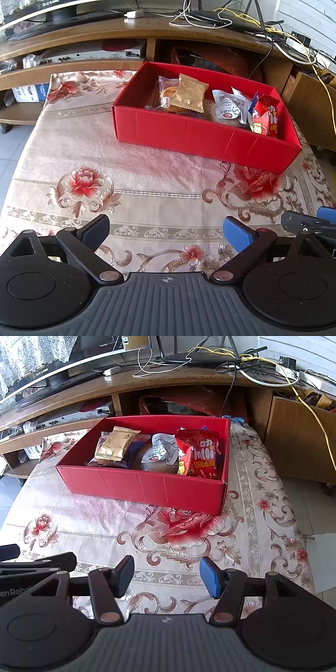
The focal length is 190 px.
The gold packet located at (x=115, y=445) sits 11.7 inches from the camera.
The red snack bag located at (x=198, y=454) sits 10.8 inches from the camera.
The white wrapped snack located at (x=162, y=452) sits 11.7 inches from the camera.
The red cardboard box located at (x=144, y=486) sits 10.6 inches from the camera.
